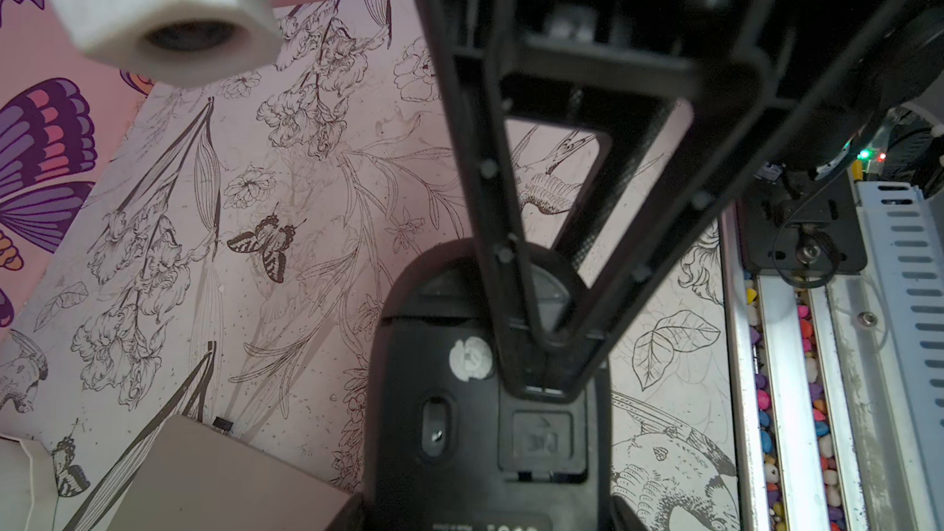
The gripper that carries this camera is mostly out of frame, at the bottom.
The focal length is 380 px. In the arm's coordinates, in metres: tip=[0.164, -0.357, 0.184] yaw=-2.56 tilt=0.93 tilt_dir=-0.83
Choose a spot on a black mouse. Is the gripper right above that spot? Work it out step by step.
Black mouse: at (485, 467)
Where the gripper would land: (489, 516)
Gap right in the image ≈ 0.003 m
Gap up in the image ≈ 0.010 m
Image right, in the arm's axes = (cos(yaw), sin(yaw)) = (cos(-2.56), sin(-2.56)) = (-0.836, -0.549)
Image up, in the arm's axes = (-sin(yaw), cos(yaw)) = (0.549, -0.836)
Move = gap right × image right + gap up × image up = 0.003 × (-0.836, -0.549) + 0.010 × (0.549, -0.836) = (0.003, -0.010) m
Target = tip + move = (0.164, -0.357) + (0.003, -0.010) = (0.167, -0.367) m
Distance to move = √(0.003² + (-0.010)²) = 0.010 m
Lined up (within 0.02 m)? 0.010 < 0.02, so yes
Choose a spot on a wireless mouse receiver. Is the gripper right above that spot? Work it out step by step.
Wireless mouse receiver: at (220, 425)
Where the gripper would land: (489, 516)
Gap right in the image ≈ -0.258 m
Gap up in the image ≈ 0.055 m
Image right, in the arm's axes = (cos(yaw), sin(yaw)) = (cos(-2.56), sin(-2.56)) = (-0.836, -0.549)
Image up, in the arm's axes = (-sin(yaw), cos(yaw)) = (0.549, -0.836)
Move = gap right × image right + gap up × image up = -0.258 × (-0.836, -0.549) + 0.055 × (0.549, -0.836) = (0.246, 0.096) m
Target = tip + move = (0.164, -0.357) + (0.246, 0.096) = (0.410, -0.261) m
Distance to move = √(0.246² + 0.096²) = 0.264 m
Lined up (within 0.02 m)? 0.264 ≥ 0.02, so no
